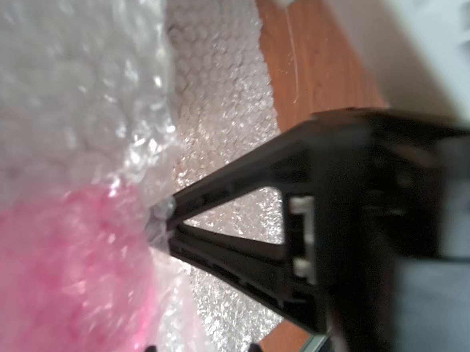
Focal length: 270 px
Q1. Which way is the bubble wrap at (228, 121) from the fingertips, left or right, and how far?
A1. 0.7 in to the right

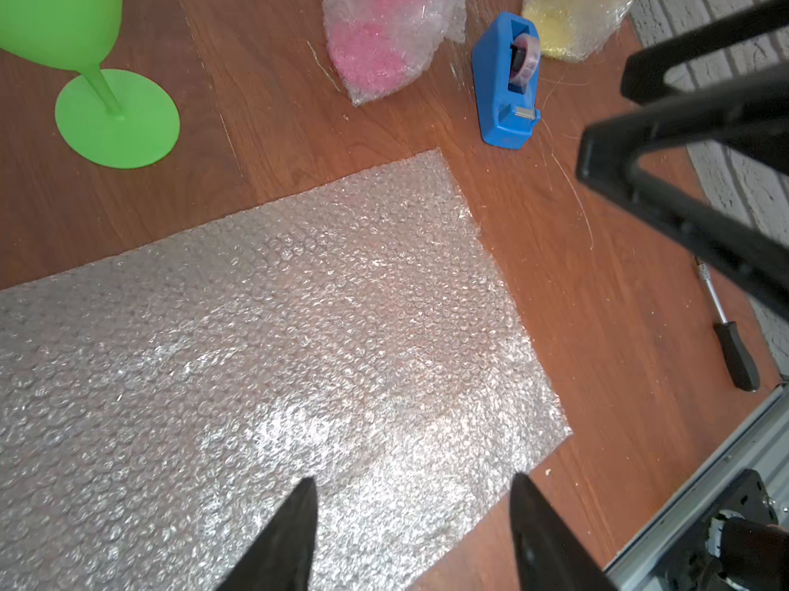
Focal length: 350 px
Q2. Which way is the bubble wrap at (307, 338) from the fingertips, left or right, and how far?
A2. 3.4 in to the left

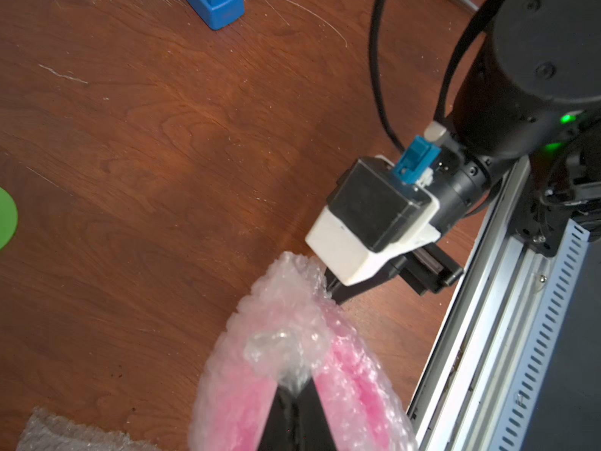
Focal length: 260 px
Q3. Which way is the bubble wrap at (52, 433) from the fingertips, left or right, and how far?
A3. 9.1 in to the left

